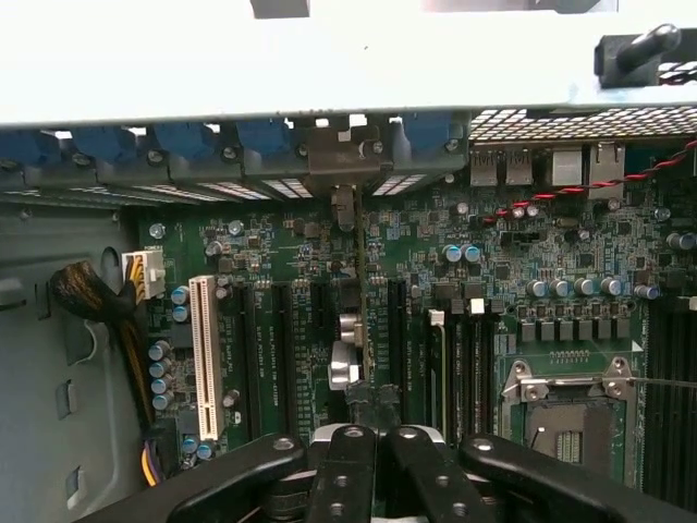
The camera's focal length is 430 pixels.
| the spot at <58, 347> range from camera | 172 millimeters. |
| depth at the spot at <61, 389> | 173 millimeters. |
| the spot at <113, 264> depth (from camera) | 219 millimeters. |
| the spot at <333, 270> distance from viewpoint | 229 millimeters. |
